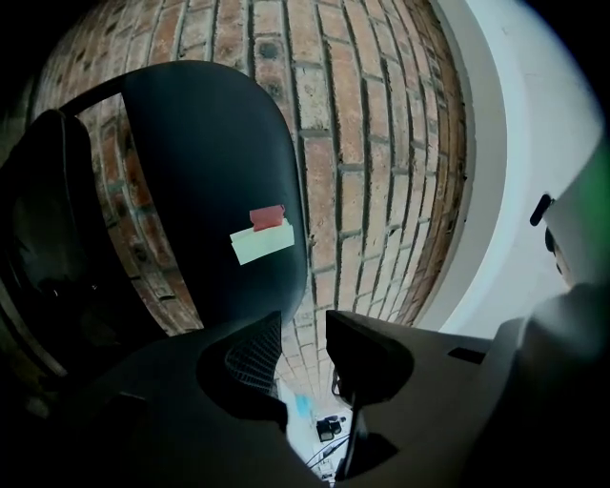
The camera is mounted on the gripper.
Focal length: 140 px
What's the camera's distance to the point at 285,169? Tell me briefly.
Maybe 16.2 cm.
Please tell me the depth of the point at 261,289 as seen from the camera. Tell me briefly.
19.3 cm from the camera.
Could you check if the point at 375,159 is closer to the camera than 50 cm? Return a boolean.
True
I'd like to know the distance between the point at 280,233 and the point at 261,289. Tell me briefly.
Close to 8.4 cm.
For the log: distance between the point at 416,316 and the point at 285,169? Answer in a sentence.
It's about 81.1 cm.
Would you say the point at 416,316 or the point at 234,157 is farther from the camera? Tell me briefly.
The point at 416,316.
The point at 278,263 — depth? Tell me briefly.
Roughly 19.3 cm from the viewpoint.
